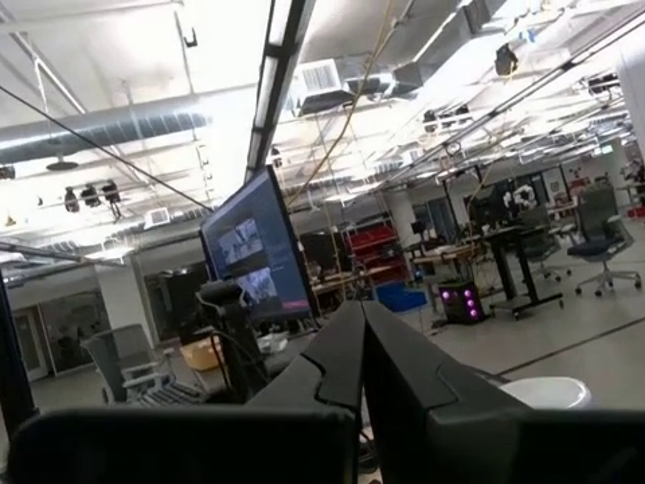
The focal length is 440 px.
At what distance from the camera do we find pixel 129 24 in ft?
10.104

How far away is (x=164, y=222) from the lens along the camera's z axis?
5179 mm

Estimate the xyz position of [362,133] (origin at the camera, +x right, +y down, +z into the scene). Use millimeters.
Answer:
(511, -1398, 5639)

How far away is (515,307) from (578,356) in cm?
147.2

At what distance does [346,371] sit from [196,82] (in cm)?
428.3

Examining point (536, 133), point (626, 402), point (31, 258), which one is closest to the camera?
point (626, 402)

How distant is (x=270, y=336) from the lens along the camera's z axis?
1591 mm

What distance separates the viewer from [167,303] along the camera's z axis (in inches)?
201.19

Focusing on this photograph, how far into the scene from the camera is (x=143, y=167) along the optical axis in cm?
490.9

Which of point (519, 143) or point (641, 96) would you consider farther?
point (519, 143)

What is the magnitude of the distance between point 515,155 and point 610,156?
1.341 m

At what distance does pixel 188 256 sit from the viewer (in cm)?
523.0

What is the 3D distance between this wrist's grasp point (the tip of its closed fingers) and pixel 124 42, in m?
3.769

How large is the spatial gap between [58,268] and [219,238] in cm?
423.0

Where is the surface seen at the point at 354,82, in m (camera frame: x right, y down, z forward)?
(0.303, -1.530, 4.187)

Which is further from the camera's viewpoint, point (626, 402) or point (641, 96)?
point (641, 96)

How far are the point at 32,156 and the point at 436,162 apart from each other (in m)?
4.541

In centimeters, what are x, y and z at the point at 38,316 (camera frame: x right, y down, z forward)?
(-317.9, 83.5, 480.7)

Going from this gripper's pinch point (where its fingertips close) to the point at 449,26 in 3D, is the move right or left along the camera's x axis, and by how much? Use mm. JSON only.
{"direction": "right", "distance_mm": 1224}

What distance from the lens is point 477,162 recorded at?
19.106ft

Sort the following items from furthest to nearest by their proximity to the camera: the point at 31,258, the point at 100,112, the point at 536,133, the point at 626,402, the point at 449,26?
the point at 536,133 → the point at 31,258 → the point at 449,26 → the point at 100,112 → the point at 626,402

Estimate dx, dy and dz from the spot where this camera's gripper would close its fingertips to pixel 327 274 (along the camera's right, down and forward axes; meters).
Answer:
(0.049, 0.403, 5.464)

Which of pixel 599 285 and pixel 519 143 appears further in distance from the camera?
pixel 519 143

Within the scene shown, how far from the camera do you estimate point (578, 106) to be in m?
5.913

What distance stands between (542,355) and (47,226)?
17.048 feet

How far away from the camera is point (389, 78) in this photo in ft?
14.521

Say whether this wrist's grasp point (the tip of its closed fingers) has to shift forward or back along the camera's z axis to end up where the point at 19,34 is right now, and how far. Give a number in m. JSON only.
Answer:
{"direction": "forward", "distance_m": 2.763}
